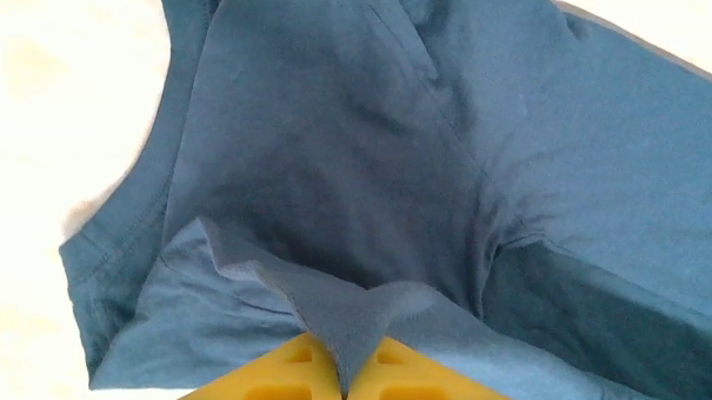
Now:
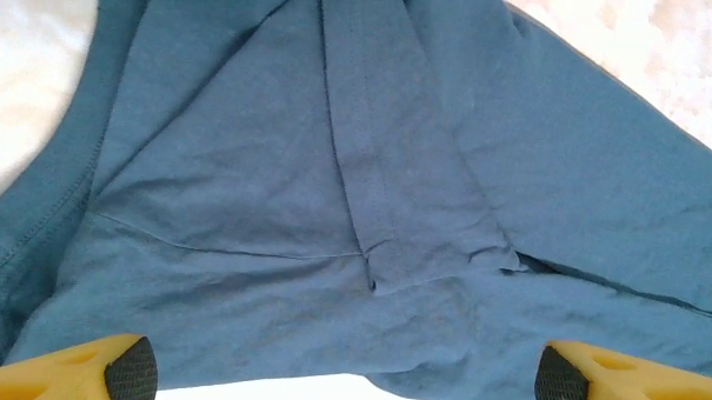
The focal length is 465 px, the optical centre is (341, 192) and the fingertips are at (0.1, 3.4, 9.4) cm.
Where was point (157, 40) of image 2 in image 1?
[214, 74]
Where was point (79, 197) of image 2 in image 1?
[159, 208]
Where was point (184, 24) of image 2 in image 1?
[235, 58]
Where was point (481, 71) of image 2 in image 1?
[532, 77]
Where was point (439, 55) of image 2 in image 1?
[483, 66]
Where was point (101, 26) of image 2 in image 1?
[173, 64]
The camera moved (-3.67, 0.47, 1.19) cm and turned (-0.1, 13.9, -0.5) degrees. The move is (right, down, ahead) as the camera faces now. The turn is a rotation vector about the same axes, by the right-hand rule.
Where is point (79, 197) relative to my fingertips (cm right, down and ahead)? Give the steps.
Match in image 1: (159, 208)
Lens distortion: small
Corrected for the turn = (159, 208) rotated by (0.1, -13.9, 0.5) degrees = (12, 207)
Parallax in x = 12 - 79 = -67 px
Pixels from centre = 12 - 341 = -329 px
Depth = (focal length · move right - pixels from centre · move ahead) / parallax = (465 · (-3.67) - (-329) · 1.19) / (-67) = (-1706.55 - (-391.51)) / (-67) = -1315.04 / (-67) = 19.6 cm
Right of the camera = (x - centre x) · depth / focal length = (79 - 341) · 19.6 / 465 = -11.0 cm
Down from the camera = (y - centre y) · depth / focal length = (197 - 192) · 19.6 / 465 = 0.2 cm
Offset = (right, down, depth) - fingertips = (-11.0, 0.2, 19.6) - (0.1, 3.4, 9.4) = (-11.1, -3.2, 10.2) cm
Between the fingers? no
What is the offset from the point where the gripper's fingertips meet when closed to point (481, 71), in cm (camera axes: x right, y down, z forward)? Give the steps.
Match in image 1: (532, 77)
Lens distortion: small
Corrected for the turn = (532, 77) rotated by (0.1, -13.9, 0.5) degrees = (411, 85)
Parallax in x = 411 - 481 = -70 px
Pixels from centre = 411 - 341 = 70 px
Depth = (focal length · move right - pixels from centre · move ahead) / parallax = (465 · (-3.67) - 70 · 1.19) / (-70) = (-1706.55 - 83.3) / (-70) = -1789.85 / (-70) = 25.6 cm
Right of the camera = (x - centre x) · depth / focal length = (481 - 341) · 25.6 / 465 = 7.7 cm
Down from the camera = (y - centre y) · depth / focal length = (71 - 192) · 25.6 / 465 = -6.7 cm
Offset = (right, down, depth) - fingertips = (7.7, -6.7, 25.6) - (0.1, 3.4, 9.4) = (7.6, -10.1, 16.2) cm
Between the fingers? no
